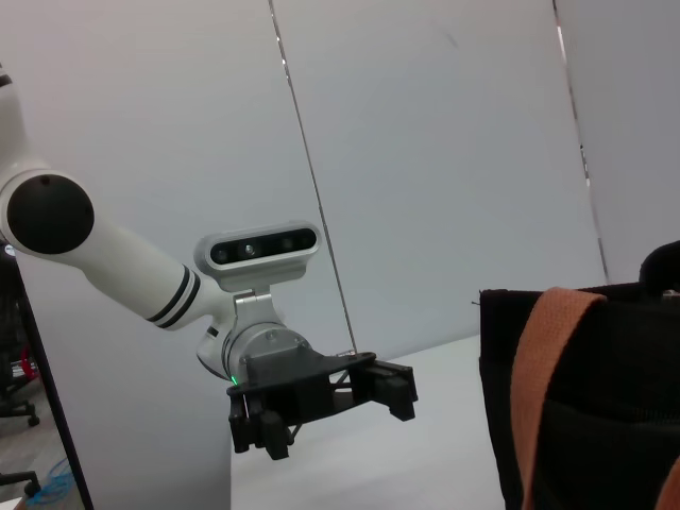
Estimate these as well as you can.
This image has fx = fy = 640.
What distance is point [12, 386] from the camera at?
Approx. 3097 mm

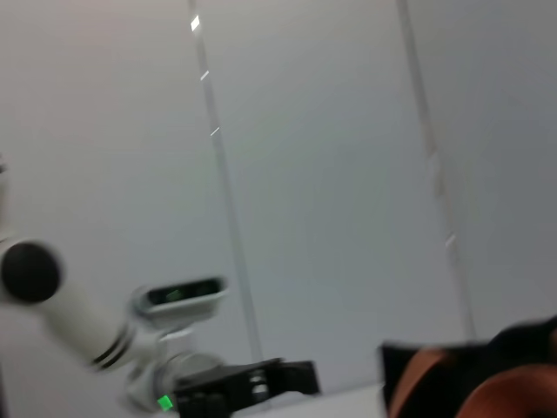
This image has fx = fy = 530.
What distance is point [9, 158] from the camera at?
Approx. 829 mm

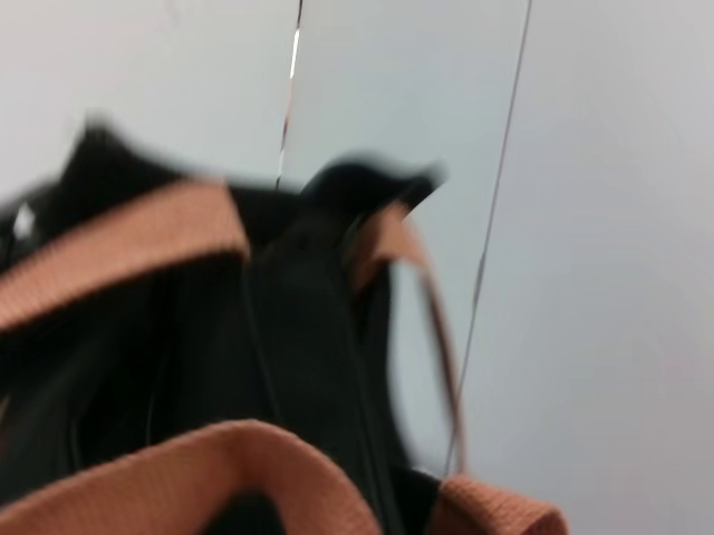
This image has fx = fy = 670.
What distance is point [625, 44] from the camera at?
Approx. 508 mm

